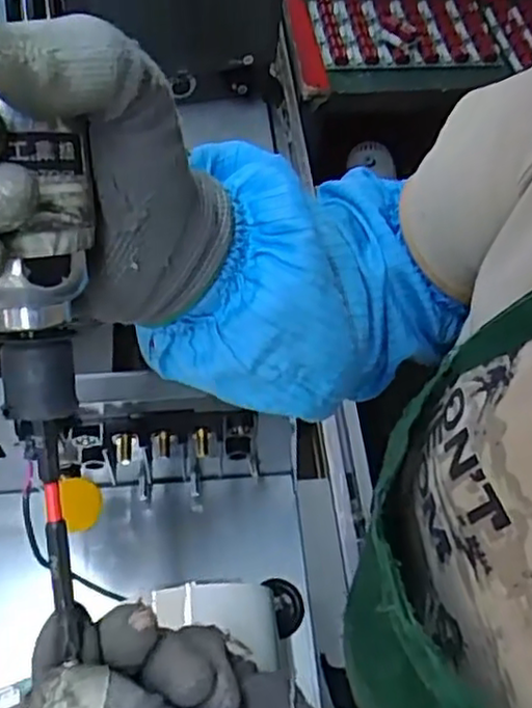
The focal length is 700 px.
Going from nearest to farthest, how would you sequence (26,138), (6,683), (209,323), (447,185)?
(26,138), (209,323), (447,185), (6,683)

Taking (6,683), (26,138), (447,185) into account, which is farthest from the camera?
(6,683)

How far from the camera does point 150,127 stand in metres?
0.198

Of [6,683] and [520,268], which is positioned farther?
[6,683]

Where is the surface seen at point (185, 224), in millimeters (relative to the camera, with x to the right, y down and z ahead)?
(-28, -45, 240)

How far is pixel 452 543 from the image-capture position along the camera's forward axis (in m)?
0.276

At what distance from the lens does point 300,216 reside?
26.9 centimetres

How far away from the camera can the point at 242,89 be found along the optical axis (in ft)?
3.005

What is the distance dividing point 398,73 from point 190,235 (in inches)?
32.32

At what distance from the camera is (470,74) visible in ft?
3.138

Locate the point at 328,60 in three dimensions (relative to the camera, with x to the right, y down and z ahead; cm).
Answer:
(8.9, -41.4, 95.4)

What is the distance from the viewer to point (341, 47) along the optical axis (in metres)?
0.957

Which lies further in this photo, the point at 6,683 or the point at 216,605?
the point at 6,683

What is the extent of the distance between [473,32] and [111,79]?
3.172ft

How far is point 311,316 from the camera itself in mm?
277

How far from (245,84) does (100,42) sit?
31.02 inches

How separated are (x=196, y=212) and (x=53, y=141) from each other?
6.6cm

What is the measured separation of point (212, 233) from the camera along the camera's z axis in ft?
0.836

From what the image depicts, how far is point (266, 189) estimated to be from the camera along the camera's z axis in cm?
27.6

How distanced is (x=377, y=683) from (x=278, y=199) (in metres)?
0.206

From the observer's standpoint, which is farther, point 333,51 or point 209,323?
point 333,51

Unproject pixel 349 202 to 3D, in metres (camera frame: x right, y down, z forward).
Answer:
(0.043, -0.078, 0.357)
